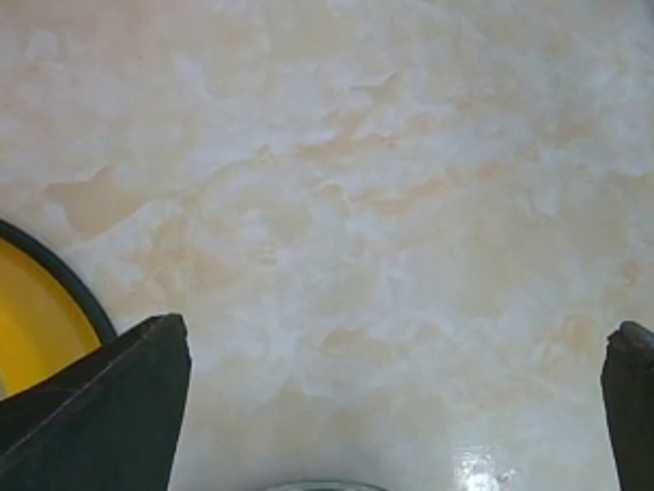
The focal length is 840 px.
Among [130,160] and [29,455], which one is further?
[130,160]

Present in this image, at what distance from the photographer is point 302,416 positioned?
36.2cm

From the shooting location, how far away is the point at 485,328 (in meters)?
0.390

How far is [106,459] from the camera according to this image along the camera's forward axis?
0.368ft

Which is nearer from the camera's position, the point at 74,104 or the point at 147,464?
the point at 147,464

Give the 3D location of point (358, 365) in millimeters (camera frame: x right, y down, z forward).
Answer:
(14, 53, 374)

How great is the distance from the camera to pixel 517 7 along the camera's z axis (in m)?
0.453

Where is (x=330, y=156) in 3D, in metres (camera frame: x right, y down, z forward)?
(0.002, -0.043, 0.402)

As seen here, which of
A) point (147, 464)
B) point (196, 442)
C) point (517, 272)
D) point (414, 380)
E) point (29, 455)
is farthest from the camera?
point (517, 272)

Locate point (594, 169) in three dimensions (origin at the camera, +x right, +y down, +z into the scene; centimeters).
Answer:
(14.0, -4.0, 43.0)

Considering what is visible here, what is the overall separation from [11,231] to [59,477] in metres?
0.281

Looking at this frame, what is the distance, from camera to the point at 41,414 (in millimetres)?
102

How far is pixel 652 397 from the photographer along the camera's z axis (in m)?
0.116

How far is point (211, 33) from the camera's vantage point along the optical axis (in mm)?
410

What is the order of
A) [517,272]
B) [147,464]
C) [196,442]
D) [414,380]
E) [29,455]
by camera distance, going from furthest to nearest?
[517,272] → [414,380] → [196,442] → [147,464] → [29,455]

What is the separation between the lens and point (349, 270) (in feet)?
1.267

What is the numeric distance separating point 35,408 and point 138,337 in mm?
33

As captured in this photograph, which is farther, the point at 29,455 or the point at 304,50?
the point at 304,50

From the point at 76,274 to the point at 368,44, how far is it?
0.182 meters

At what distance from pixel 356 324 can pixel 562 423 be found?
0.107m

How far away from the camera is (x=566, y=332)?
1.305 ft

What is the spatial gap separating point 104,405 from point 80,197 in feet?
0.905

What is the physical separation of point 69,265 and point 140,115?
7.7cm
